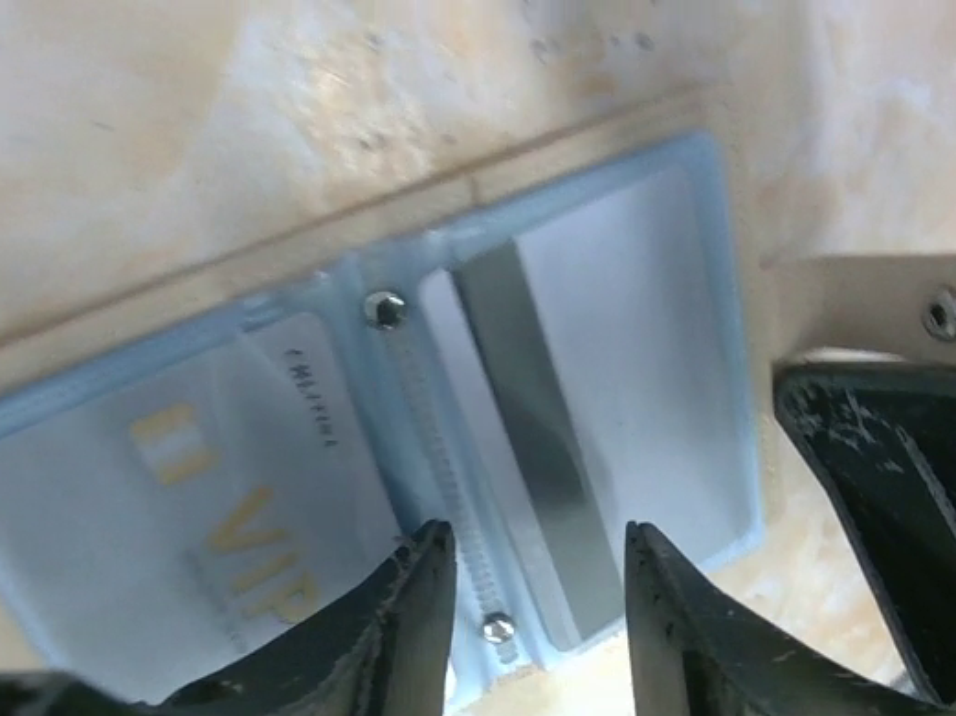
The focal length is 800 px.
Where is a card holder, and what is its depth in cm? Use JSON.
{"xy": [184, 487], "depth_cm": 12.9}
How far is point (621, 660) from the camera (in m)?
0.194
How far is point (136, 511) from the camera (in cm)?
12.7
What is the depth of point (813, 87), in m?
0.165
